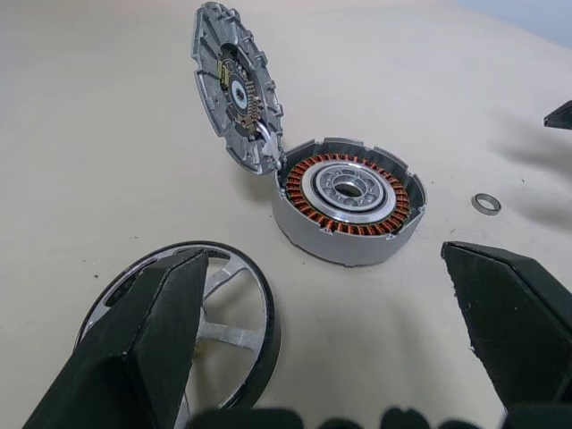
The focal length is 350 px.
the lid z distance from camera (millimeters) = 186
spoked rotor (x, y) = (231, 335)
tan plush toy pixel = Not visible.
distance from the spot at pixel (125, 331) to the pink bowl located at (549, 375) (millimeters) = Not visible.
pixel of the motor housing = (349, 210)
